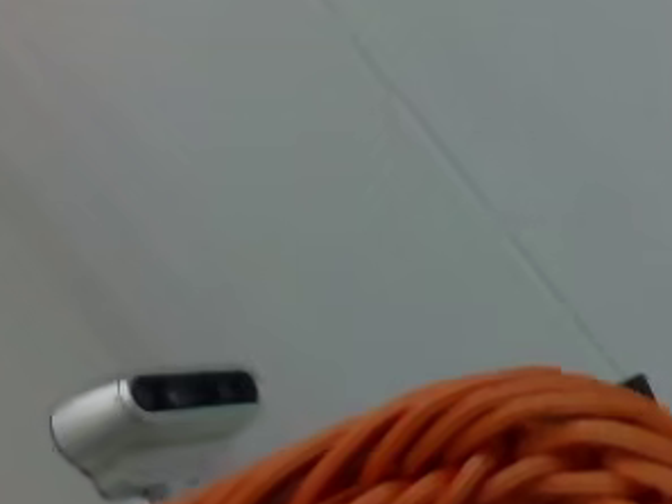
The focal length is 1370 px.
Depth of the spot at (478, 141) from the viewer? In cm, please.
75.2 cm
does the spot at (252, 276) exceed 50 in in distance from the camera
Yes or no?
No
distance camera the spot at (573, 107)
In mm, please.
686 mm
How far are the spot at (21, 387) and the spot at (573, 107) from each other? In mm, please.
646 mm
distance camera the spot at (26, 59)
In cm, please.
109.0 cm
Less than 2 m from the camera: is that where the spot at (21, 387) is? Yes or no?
Yes
